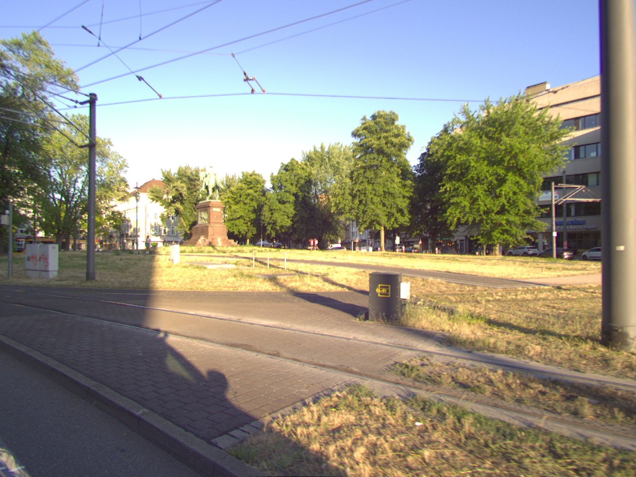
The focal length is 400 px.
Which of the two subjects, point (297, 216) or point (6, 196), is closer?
point (6, 196)

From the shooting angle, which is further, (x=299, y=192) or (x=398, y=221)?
(x=299, y=192)

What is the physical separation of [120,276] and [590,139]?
62.2 metres

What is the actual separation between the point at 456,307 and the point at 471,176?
103ft

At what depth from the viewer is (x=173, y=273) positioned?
17.9 metres

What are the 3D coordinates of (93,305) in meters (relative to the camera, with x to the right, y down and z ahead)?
(-5.55, 1.61, 9.55)

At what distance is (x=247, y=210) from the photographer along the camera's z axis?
71713 mm

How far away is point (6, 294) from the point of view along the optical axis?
12.1 m

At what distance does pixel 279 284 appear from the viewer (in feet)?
45.7

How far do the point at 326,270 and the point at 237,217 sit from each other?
52.5 metres

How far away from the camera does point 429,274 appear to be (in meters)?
17.3

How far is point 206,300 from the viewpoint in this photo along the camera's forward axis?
10540 millimetres

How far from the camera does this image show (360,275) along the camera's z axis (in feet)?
57.3

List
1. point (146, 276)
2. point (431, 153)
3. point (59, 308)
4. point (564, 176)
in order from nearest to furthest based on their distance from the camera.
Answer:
1. point (59, 308)
2. point (146, 276)
3. point (431, 153)
4. point (564, 176)

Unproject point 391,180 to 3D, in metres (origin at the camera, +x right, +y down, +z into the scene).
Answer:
(8.20, -6.27, 44.63)

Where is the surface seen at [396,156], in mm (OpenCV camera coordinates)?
(8566, -8694, 43693)

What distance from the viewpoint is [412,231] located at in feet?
167

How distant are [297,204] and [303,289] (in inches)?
2054

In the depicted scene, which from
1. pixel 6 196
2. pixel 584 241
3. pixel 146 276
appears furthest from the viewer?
pixel 584 241

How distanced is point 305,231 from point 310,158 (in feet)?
56.4

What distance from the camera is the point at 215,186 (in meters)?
50.8

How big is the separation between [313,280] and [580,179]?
57.3 m

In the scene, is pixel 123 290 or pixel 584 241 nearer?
pixel 123 290
